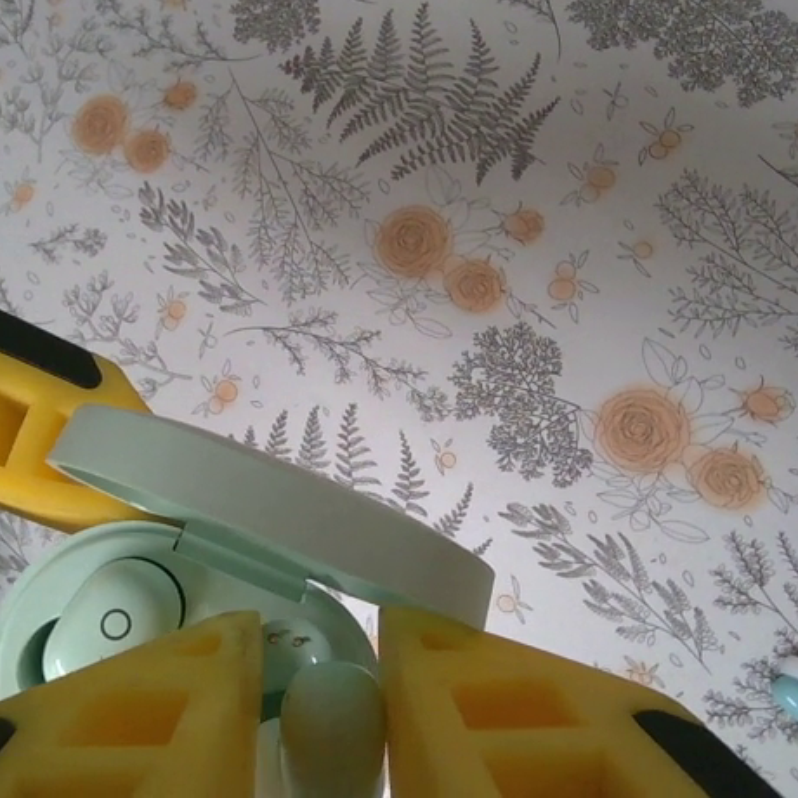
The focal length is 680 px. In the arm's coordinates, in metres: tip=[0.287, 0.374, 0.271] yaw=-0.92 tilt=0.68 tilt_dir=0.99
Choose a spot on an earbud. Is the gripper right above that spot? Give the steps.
Earbud: pixel (129, 602)
Going straight down, the gripper lands at: (324, 635)
Gap right in the image ≈ -0.024 m
Gap up in the image ≈ 0.006 m
Image right, in the arm's axes = (cos(yaw), sin(yaw)) = (cos(-0.92), sin(-0.92)) = (0.606, -0.796)
Image up, in the arm's axes = (-sin(yaw), cos(yaw)) = (0.796, 0.606)
Move = gap right * image right + gap up * image up = -0.024 * (0.606, -0.796) + 0.006 * (0.796, 0.606) = (-0.010, 0.023) m
Target = tip + move = (0.287, 0.374) + (-0.010, 0.023) = (0.277, 0.397) m
Distance to move = sqrt((-0.010)^2 + 0.023^2) = 0.025 m
Lined up (within 0.02 m)? 0.025 >= 0.02, so no
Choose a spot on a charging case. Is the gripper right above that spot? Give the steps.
Charging case: pixel (257, 533)
Going straight down, the gripper lands at: (324, 635)
Gap right in the image ≈ -0.002 m
Gap up in the image ≈ 0.015 m
Image right, in the arm's axes = (cos(yaw), sin(yaw)) = (cos(-0.92), sin(-0.92)) = (0.606, -0.796)
Image up, in the arm's axes = (-sin(yaw), cos(yaw)) = (0.796, 0.606)
Move = gap right * image right + gap up * image up = -0.002 * (0.606, -0.796) + 0.015 * (0.796, 0.606) = (0.011, 0.011) m
Target = tip + move = (0.287, 0.374) + (0.011, 0.011) = (0.298, 0.385) m
Distance to move = sqrt(0.011^2 + 0.011^2) = 0.016 m
Lined up (within 0.02 m)? 0.016 < 0.02, so yes
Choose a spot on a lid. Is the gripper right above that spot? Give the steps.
Lid: pixel (242, 502)
Going straight down, the gripper lands at: (324, 635)
Gap right in the image ≈ -0.004 m
Gap up in the image ≈ 0.018 m
Image right, in the arm's axes = (cos(yaw), sin(yaw)) = (cos(-0.92), sin(-0.92)) = (0.606, -0.796)
Image up, in the arm's axes = (-sin(yaw), cos(yaw)) = (0.796, 0.606)
Move = gap right * image right + gap up * image up = -0.004 * (0.606, -0.796) + 0.018 * (0.796, 0.606) = (0.012, 0.014) m
Target = tip + move = (0.287, 0.374) + (0.012, 0.014) = (0.299, 0.388) m
Distance to move = sqrt(0.012^2 + 0.014^2) = 0.018 m
Lined up (within 0.02 m)? 0.018 < 0.02, so yes
